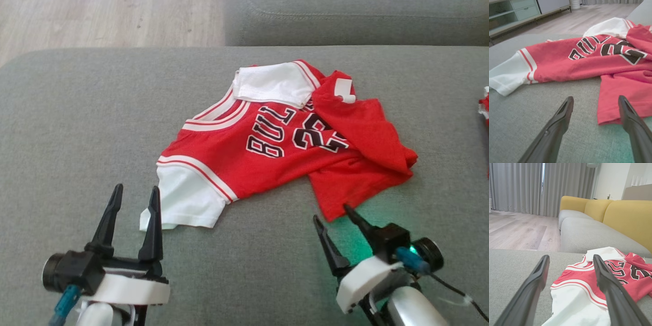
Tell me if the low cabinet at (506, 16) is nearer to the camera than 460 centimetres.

Yes.

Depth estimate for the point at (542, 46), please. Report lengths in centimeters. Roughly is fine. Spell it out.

Twenty-five centimetres.

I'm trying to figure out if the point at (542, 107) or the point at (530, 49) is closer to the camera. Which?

The point at (542, 107).

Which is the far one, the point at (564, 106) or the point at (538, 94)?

The point at (538, 94).

